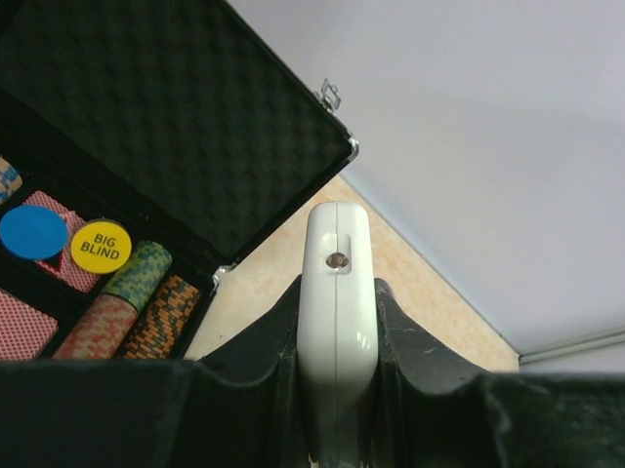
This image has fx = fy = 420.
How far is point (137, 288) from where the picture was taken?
39.9 centimeters
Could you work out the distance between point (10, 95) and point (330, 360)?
43.7 centimeters
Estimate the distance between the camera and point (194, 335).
43.3 centimeters
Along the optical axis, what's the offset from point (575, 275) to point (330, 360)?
-77.4 centimeters
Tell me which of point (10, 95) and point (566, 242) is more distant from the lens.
point (566, 242)
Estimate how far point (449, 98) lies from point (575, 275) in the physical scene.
49.5 centimeters
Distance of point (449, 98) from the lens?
67.3 centimeters
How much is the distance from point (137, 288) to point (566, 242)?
78.7 centimeters
